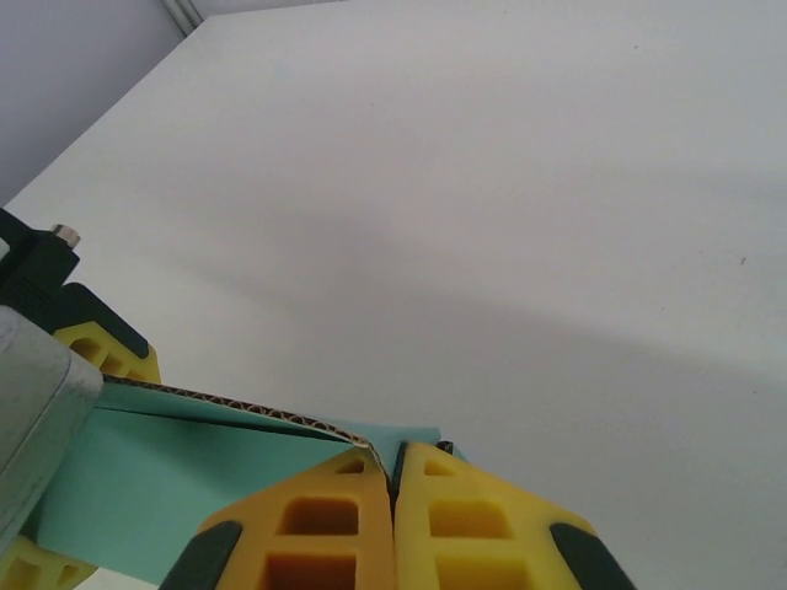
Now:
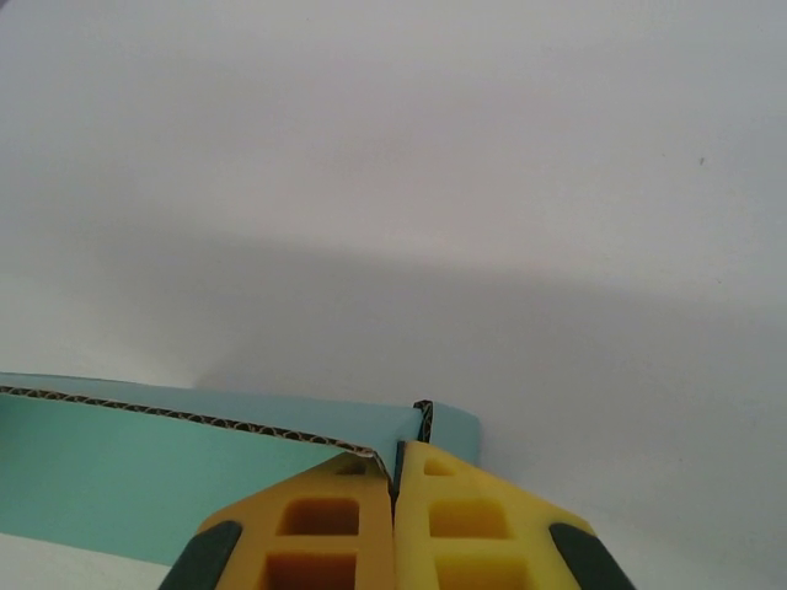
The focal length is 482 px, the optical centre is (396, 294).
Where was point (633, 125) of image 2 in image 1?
[671, 214]
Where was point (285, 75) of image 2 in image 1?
[342, 147]
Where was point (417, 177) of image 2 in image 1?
[446, 249]
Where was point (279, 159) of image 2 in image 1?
[323, 222]
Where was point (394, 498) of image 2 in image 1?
on the gripper
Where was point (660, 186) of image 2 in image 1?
[695, 278]
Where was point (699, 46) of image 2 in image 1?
[747, 139]
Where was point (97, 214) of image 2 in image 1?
[159, 258]
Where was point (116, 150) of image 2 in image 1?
[186, 203]
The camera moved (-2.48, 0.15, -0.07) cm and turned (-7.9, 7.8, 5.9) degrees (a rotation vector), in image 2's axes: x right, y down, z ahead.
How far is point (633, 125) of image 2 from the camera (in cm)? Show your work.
In image 1: (671, 214)
Lens distortion: small
Corrected for the turn = (671, 214) rotated by (7.9, -7.8, -5.9) degrees = (585, 127)
Disparity in x = 585 - 633 = -48 px
Pixels from centre = 585 - 396 = 189 px
Depth = (focal length * move right - pixels from centre * move ahead) / disparity = (482 * (-2.48) - 189 * (-0.07)) / (-48) = (-1195.36 - (-13.23)) / (-48) = -1182.13 / (-48) = 24.6 cm
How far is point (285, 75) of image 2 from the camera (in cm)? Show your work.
In image 1: (342, 147)
Lens distortion: small
Corrected for the turn = (342, 147) rotated by (7.9, -7.8, -5.9) degrees = (249, 76)
Disparity in x = 249 - 285 = -36 px
Pixels from centre = 249 - 396 = -147 px
Depth = (focal length * move right - pixels from centre * move ahead) / disparity = (482 * (-2.48) - (-147) * (-0.07)) / (-36) = (-1195.36 - 10.29) / (-36) = -1205.65 / (-36) = 33.5 cm
